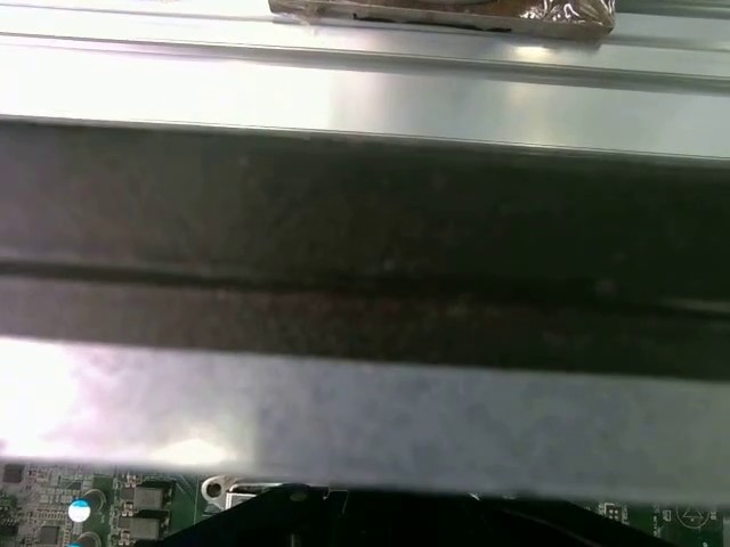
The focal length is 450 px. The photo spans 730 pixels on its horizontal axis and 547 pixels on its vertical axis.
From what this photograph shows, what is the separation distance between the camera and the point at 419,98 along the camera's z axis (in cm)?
21.1

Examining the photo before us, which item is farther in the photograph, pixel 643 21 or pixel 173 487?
pixel 643 21

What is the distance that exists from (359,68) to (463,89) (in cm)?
5.0

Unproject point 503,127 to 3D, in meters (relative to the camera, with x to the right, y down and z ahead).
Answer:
(0.066, -0.070, 0.209)

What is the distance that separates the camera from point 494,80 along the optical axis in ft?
0.695

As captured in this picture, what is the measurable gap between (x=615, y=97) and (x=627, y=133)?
0.061 ft

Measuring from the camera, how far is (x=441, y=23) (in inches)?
8.27

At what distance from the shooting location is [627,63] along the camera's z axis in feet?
0.698

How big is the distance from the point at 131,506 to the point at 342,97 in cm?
18.9

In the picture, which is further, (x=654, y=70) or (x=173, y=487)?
(x=654, y=70)

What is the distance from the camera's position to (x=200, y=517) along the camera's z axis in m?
0.164

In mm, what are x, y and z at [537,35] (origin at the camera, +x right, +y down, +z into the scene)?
(83, -115, 212)

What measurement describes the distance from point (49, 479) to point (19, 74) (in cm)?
17.8

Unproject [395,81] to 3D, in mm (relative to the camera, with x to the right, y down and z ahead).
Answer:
(15, -92, 211)

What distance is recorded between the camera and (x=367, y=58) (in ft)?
0.695

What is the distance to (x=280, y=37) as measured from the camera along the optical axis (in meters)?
0.211

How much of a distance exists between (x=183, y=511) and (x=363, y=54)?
20.8 centimetres

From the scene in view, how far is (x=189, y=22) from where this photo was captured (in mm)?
211

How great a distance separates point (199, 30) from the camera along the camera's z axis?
0.211 meters

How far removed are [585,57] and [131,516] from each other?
0.275 meters
